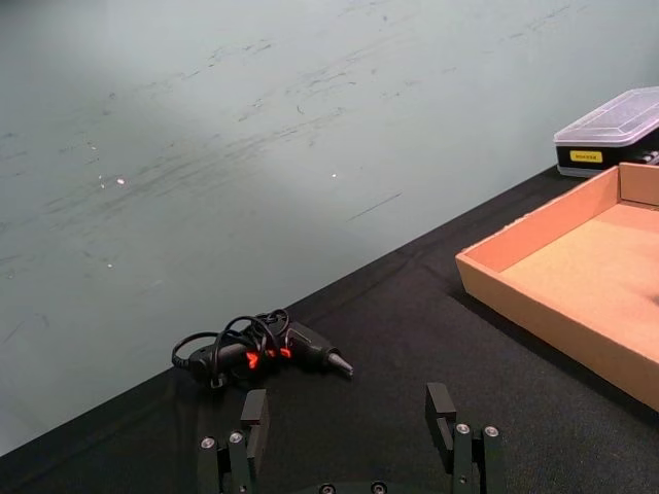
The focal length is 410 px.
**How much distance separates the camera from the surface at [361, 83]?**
About 685 millimetres.

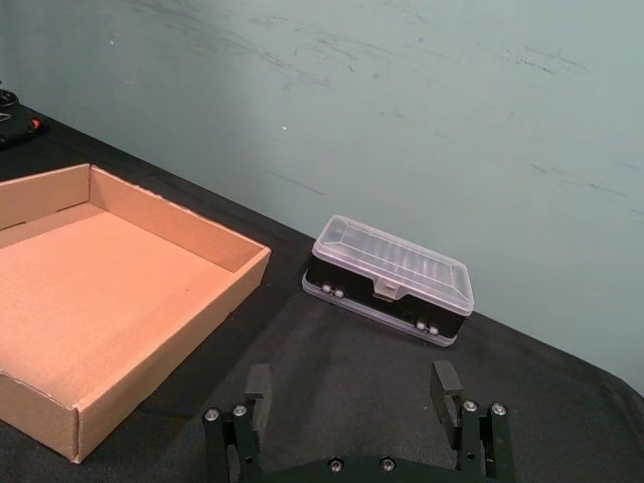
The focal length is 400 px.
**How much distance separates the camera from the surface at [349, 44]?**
About 632 millimetres.

